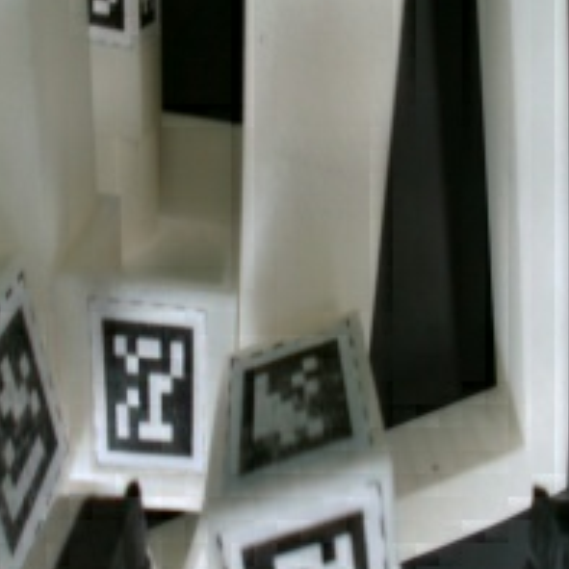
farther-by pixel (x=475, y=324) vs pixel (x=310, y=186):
4.8 inches.
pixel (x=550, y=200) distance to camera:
6.8 inches.
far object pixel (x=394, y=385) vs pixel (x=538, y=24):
Pixel (x=394, y=385).
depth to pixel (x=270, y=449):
3.0 inches.
